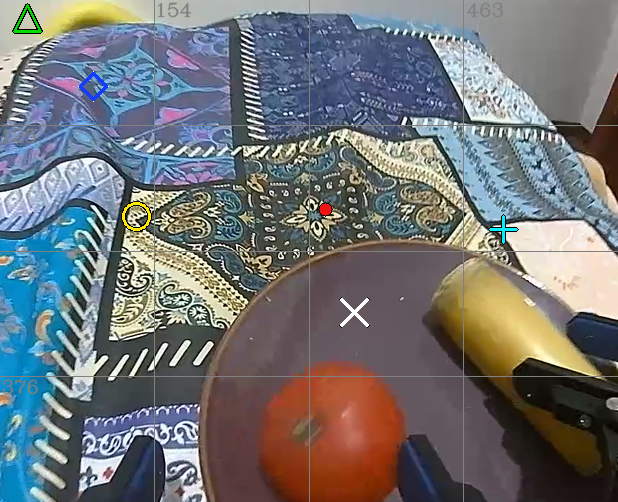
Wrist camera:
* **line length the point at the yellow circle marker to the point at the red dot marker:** 0.116 m
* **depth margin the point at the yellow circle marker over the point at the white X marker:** 0.056 m
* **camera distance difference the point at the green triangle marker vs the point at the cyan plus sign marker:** 0.555 m
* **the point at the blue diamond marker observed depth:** 0.313 m
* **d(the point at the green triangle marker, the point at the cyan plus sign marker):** 1.155 m
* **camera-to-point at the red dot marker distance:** 0.278 m
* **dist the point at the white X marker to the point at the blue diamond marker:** 0.278 m
